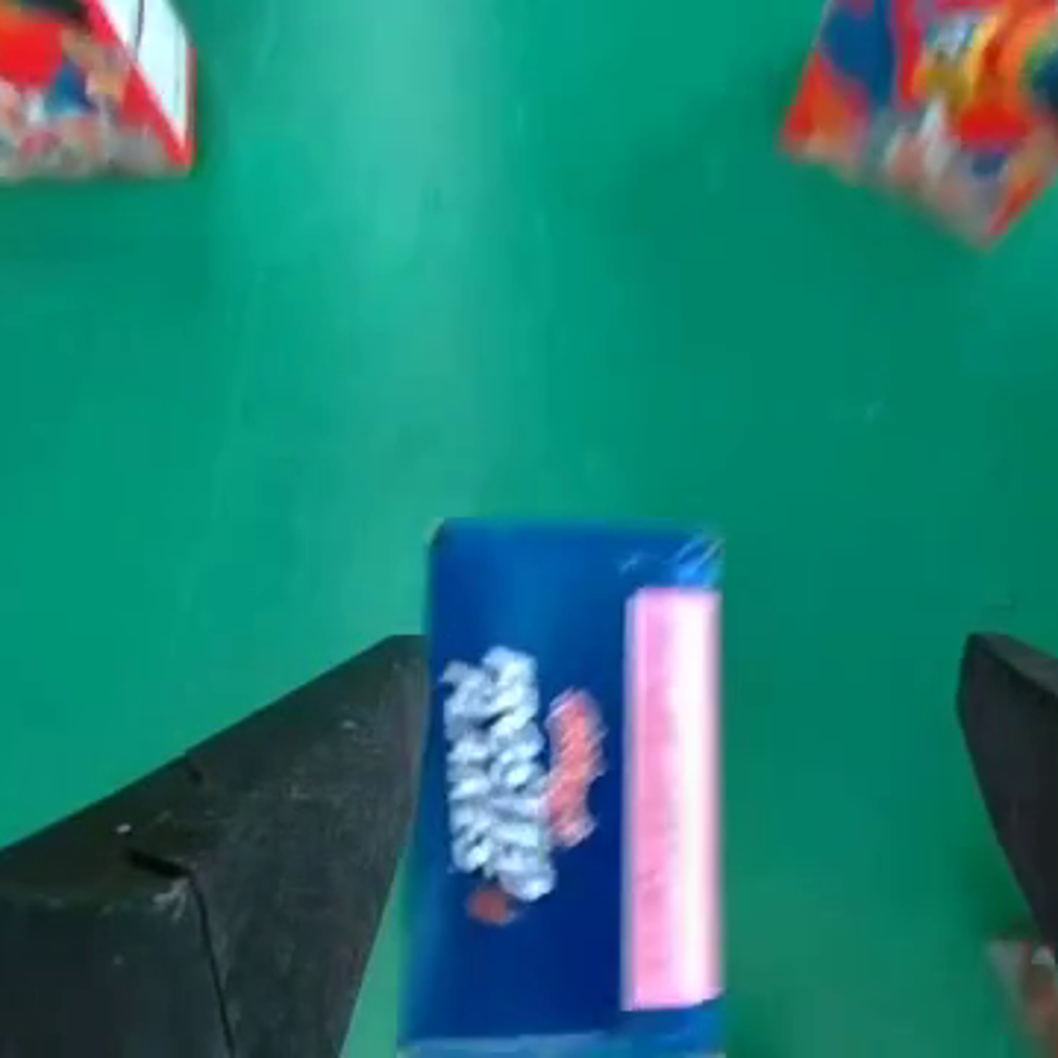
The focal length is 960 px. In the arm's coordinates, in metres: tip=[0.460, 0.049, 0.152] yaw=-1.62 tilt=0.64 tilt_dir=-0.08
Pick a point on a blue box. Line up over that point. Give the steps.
Blue box: at (577, 777)
Spot straight below the gripper: (696, 704)
Gap right in the picture ≈ -0.017 m
Gap up in the picture ≈ -0.010 m
Picture right, in the arm's axes = (cos(yaw), sin(yaw)) = (cos(-1.62), sin(-1.62)) = (-0.049, -0.999)
Picture up, in the arm's axes = (-sin(yaw), cos(yaw)) = (0.999, -0.049)
Move = gap right × picture right + gap up × picture up = -0.017 × (-0.049, -0.999) + (-0.010) × (0.999, -0.049) = (-0.009, 0.017) m
Goal = tip + move = (0.460, 0.049) + (-0.009, 0.017) = (0.451, 0.066) m
Length of the move = √((-0.009)² + 0.017²) = 0.019 m
Lined up already (within 0.02 m)? 0.019 < 0.02, so yes
